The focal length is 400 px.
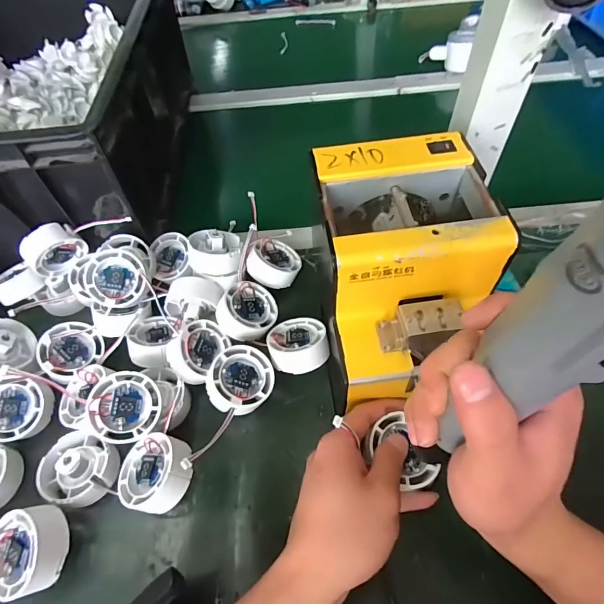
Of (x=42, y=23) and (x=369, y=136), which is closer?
(x=42, y=23)

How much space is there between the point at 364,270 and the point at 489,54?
0.200 metres

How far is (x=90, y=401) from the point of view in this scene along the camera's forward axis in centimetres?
30.3

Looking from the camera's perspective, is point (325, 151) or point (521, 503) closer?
point (521, 503)

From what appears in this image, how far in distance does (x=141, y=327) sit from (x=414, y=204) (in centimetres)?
27.8

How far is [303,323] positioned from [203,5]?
86.1 centimetres

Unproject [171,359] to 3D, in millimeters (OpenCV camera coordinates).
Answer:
(-114, 50, 346)

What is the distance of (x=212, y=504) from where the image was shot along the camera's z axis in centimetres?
31.2

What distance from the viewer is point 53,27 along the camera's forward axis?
62.3 centimetres

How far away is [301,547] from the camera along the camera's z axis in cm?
22.2

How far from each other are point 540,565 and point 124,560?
0.276m

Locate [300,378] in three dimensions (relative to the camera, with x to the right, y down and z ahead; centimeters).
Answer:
(-0.2, 7.1, 36.4)

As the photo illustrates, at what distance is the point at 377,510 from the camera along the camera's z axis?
233 mm

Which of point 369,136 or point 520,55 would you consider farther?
point 369,136

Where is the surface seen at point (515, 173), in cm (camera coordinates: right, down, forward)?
(57.2, -34.4, 106.3)

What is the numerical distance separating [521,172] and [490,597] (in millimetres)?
1053

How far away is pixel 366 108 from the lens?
1.046m

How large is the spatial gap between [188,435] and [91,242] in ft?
0.749

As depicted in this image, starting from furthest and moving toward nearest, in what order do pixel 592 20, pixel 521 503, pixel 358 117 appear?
1. pixel 358 117
2. pixel 592 20
3. pixel 521 503

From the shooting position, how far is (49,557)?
0.880ft

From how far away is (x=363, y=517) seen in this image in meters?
0.229

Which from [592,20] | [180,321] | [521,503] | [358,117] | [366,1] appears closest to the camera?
[521,503]

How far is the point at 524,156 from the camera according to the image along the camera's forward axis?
3.355ft
